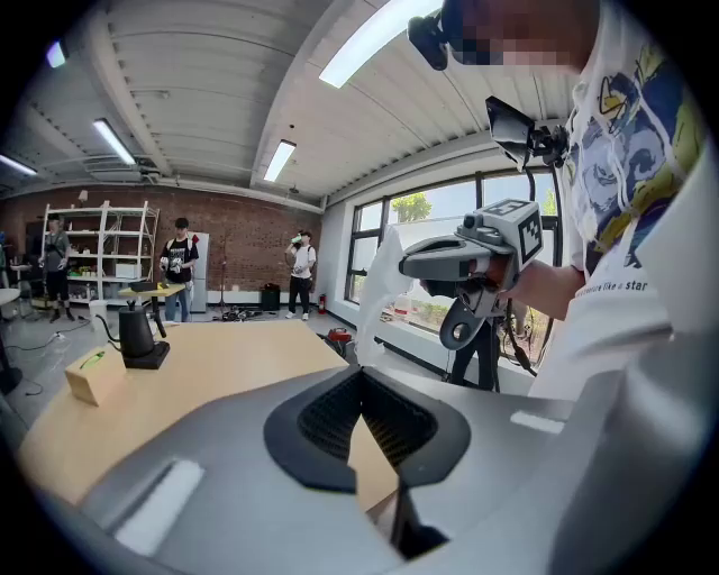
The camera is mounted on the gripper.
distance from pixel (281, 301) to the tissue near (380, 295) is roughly 439 cm
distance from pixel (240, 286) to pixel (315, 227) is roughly 238 cm
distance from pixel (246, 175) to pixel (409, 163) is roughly 321 cm
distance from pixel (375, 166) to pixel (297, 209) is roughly 233 cm
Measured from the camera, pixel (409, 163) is 210 cm away.
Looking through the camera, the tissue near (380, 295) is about 19 cm away.
